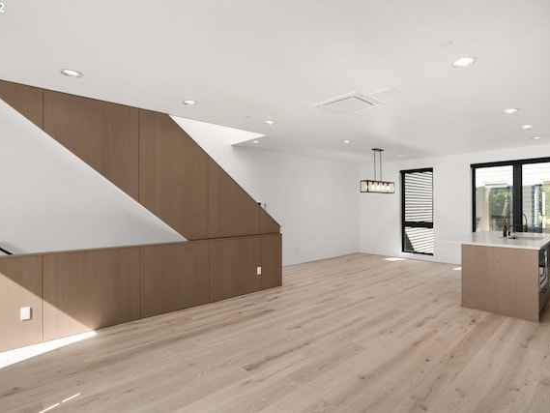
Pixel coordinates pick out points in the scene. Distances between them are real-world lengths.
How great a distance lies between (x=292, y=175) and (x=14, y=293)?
18.5ft

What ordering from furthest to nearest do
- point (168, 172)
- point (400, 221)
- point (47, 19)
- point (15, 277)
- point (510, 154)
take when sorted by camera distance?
point (400, 221), point (510, 154), point (168, 172), point (15, 277), point (47, 19)

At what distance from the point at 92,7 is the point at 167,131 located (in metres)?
2.26

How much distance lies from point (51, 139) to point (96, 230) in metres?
1.64

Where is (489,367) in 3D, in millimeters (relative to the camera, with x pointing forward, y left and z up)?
(2738, -1894, -1419)

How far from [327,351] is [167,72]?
10.2ft

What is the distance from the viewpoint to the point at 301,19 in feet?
6.86

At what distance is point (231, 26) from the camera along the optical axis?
2169 millimetres

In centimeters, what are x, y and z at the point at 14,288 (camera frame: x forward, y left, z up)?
(303, 262, -83)

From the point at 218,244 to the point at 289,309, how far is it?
142 centimetres

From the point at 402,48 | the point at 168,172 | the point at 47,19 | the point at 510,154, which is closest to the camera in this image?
the point at 47,19

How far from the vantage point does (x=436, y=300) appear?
4686mm

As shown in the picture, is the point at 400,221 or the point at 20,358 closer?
the point at 20,358

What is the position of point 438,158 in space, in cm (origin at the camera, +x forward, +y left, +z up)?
(782, -413, 122)

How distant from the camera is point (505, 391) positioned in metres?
2.38

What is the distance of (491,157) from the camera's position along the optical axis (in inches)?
276

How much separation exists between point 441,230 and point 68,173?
802 cm

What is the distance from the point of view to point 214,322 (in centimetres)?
376

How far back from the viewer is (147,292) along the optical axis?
155 inches

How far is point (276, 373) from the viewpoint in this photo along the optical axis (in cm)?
260

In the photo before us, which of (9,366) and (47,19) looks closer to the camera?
(47,19)

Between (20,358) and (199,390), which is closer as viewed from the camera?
(199,390)

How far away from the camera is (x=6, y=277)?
3.00 m
